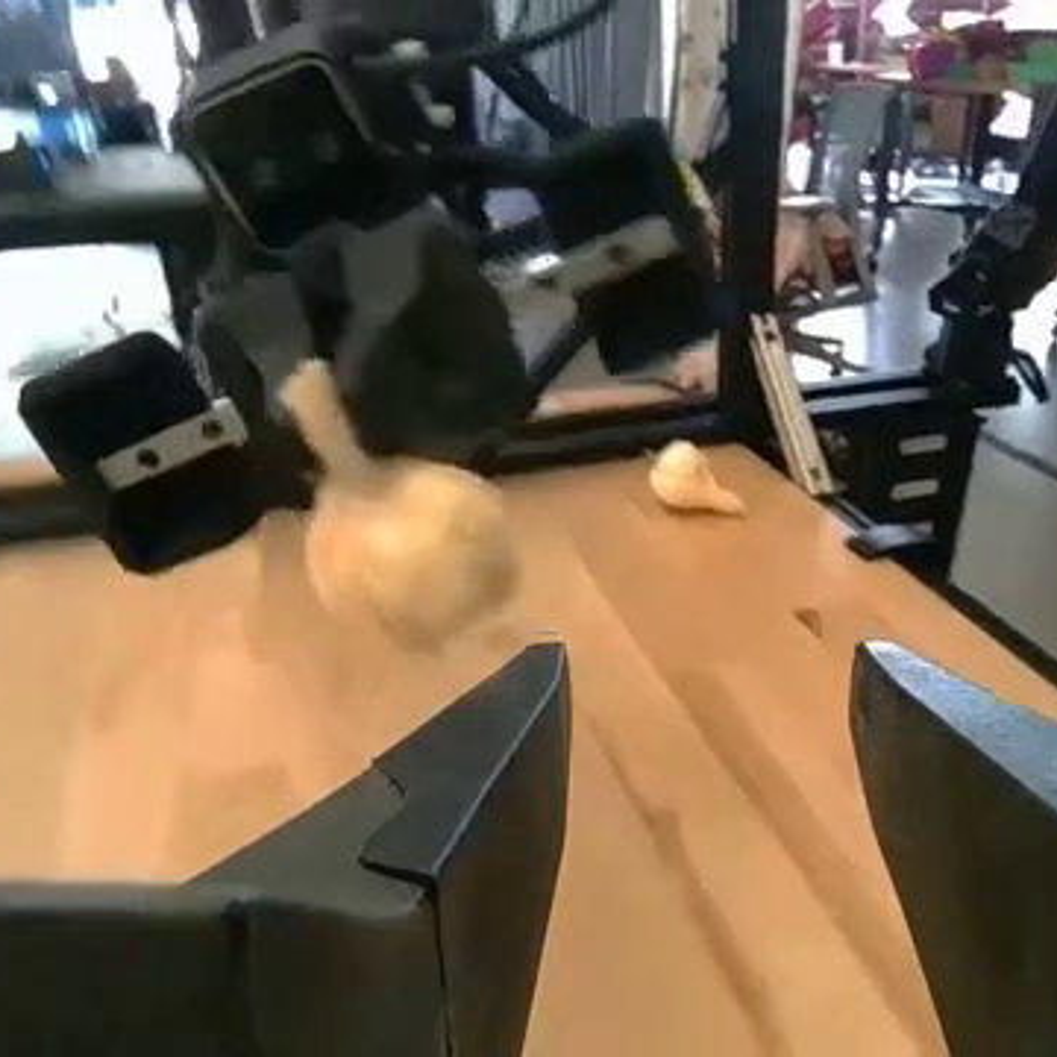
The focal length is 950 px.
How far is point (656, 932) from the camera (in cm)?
35.3
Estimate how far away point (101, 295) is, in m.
3.81
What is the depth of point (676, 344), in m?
0.27
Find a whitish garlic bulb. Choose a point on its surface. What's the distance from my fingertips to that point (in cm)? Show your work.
Where the fingertips would meet: at (715, 703), depth ≈ 11.0 cm
Whitish garlic bulb: at (682, 480), depth ≈ 65.8 cm
Ahead = object depth − fingertip depth = 65.8 − 11.0 = 54.8 cm
Right of the fingertips ≈ 2.8 cm
Down from the fingertips ≈ -5.9 cm
Distance = √(ahead² + right² + down²) = √(54.8² + 2.8² + (-5.9)²) = 55.2 cm
